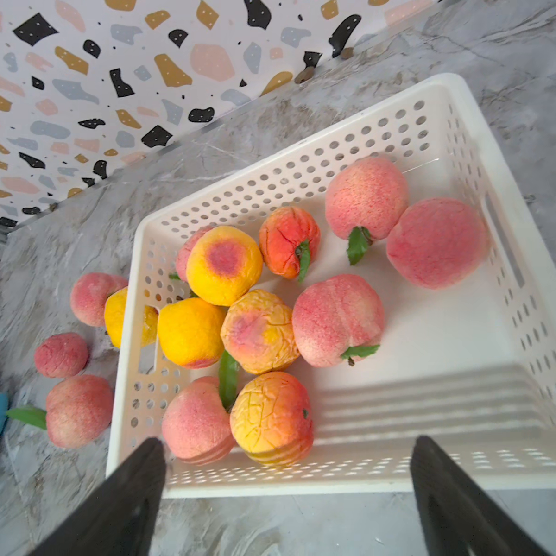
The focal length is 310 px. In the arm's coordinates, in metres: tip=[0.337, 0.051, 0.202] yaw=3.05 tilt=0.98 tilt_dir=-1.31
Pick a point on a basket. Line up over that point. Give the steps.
Basket: pixel (379, 481)
Where the gripper would land: (398, 440)
Offset right in the image ~ 0.000 m
Offset up in the image ~ -0.018 m
Image right, in the arm's axes = (cos(yaw), sin(yaw)) = (cos(3.05), sin(3.05)) = (-0.996, 0.091)
Image up, in the arm's axes = (-sin(yaw), cos(yaw)) = (-0.091, -0.996)
Move = offset right * image right + offset up * image up = 0.000 * (-0.996, 0.091) + (-0.018) * (-0.091, -0.996) = (0.002, 0.018) m
Goal = tip + move = (0.337, 0.051) + (0.002, 0.018) = (0.339, 0.069) m
Length of the move = sqrt(0.002**2 + 0.018**2) = 0.018 m
Lined up before moving (within 0.02 m)? 0.018 < 0.02, so yes
